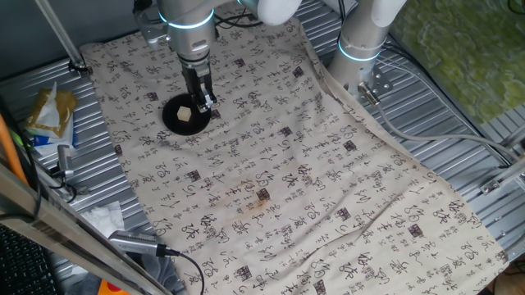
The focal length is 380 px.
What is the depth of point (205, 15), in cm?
68.3
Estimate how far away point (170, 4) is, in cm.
64.2
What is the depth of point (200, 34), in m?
0.711
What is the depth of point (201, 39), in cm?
72.2
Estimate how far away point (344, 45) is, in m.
1.069
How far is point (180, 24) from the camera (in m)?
0.679
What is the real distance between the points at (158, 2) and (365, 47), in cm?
59.3
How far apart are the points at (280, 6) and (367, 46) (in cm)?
47.4
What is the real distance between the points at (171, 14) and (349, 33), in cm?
54.3
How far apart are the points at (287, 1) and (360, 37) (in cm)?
43.8
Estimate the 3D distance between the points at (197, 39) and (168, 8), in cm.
8.4
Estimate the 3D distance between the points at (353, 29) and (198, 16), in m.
0.496
